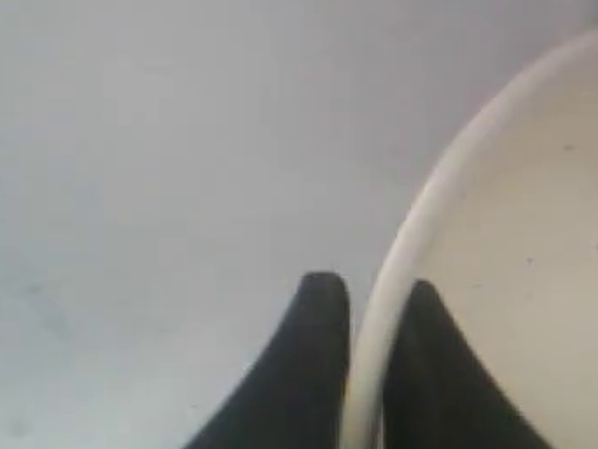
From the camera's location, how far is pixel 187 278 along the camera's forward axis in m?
0.20

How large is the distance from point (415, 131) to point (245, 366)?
71mm

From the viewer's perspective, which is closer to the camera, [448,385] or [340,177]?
[448,385]

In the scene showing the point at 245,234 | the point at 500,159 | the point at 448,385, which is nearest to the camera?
the point at 448,385

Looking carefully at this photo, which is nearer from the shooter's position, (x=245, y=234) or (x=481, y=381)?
(x=481, y=381)

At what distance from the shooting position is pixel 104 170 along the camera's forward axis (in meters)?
0.20

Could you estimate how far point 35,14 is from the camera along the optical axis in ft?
0.63

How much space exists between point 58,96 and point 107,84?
11 mm

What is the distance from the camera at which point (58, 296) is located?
0.629ft

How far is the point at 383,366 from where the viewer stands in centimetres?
10.8

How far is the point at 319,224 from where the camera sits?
0.21 meters

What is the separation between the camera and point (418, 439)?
94 millimetres

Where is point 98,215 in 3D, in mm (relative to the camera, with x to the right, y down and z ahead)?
(-43, -2, 194)

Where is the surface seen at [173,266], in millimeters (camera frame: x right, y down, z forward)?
(-28, 9, 199)

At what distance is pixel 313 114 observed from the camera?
20.9 centimetres

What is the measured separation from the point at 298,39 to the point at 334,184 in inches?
1.44

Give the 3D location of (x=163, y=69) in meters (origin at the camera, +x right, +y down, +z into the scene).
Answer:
(-0.031, -0.036, 0.199)

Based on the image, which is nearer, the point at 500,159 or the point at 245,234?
the point at 500,159

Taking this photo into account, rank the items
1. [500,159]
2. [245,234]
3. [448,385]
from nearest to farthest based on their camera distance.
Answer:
[448,385], [500,159], [245,234]

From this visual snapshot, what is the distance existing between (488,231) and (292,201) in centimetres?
6.4

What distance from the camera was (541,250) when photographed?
15.7 centimetres

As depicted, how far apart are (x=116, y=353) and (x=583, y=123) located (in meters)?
0.11

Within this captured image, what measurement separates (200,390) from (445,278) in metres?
0.07
